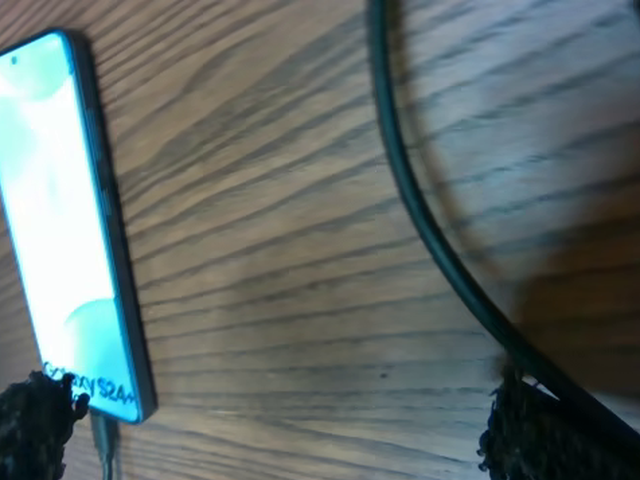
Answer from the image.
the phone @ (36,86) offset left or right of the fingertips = Left by 10cm.
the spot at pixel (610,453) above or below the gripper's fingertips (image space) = Below.
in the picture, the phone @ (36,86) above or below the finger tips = Above.
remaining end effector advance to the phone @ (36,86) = 11cm.
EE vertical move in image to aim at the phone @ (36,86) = Up.
